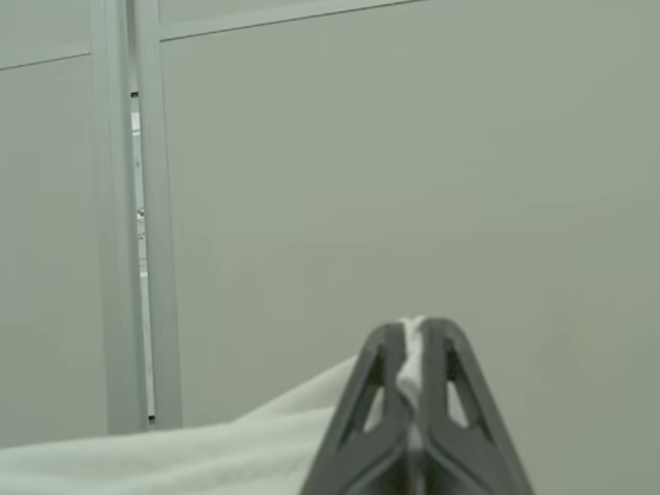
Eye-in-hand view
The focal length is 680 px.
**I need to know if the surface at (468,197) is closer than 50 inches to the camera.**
yes

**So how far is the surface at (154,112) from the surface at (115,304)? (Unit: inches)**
8.7

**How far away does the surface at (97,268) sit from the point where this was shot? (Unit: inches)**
30.3

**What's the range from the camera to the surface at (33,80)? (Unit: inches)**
33.1

